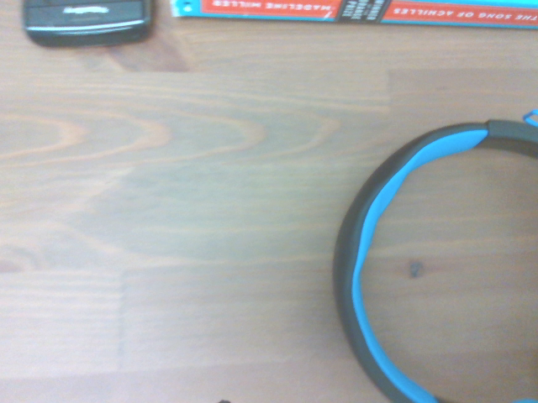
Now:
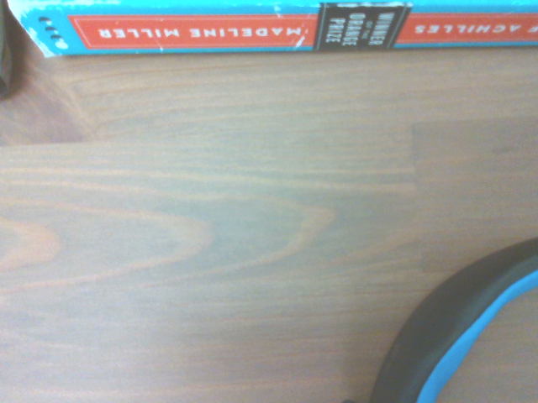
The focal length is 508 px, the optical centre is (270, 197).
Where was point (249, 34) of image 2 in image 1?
[300, 7]
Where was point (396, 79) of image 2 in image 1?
[381, 42]
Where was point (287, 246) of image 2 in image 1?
[310, 142]
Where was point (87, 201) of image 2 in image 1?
[187, 109]
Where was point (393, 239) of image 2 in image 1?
[375, 141]
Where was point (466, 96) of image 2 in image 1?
[422, 55]
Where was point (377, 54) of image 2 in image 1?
[370, 26]
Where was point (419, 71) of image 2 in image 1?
[395, 38]
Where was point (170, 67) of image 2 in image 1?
[241, 27]
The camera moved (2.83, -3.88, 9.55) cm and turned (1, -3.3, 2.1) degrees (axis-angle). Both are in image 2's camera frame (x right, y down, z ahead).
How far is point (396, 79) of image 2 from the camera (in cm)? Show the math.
Match in image 1: (381, 42)
Lens distortion: small
With the camera's turn undone = (381, 42) rotated by (-1, 3.3, -2.1) degrees = (406, 45)
Shift in y = 45 - 79 = -34 px
Pixels from centre = 45 - 197 = -152 px
Depth = (focal length × move down - pixels from centre × move ahead) / shift = (508 × (-3.88) - (-152) × 9.55) / (-34) = (-1971.04 - (-1451.6)) / (-34) = -519.44 / (-34) = 15.3 cm
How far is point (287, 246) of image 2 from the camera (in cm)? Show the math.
Match in image 1: (310, 142)
Lens distortion: small
With the camera's turn undone = (310, 142) rotated by (-1, 3.3, -2.1) degrees = (338, 149)
Shift in y = 149 - 246 = -97 px
Pixels from centre = 149 - 197 = -48 px
Depth = (focal length × move down - pixels from centre × move ahead) / shift = (508 × (-3.88) - (-48) × 9.55) / (-97) = (-1971.04 - (-458.4)) / (-97) = -1512.64 / (-97) = 15.6 cm
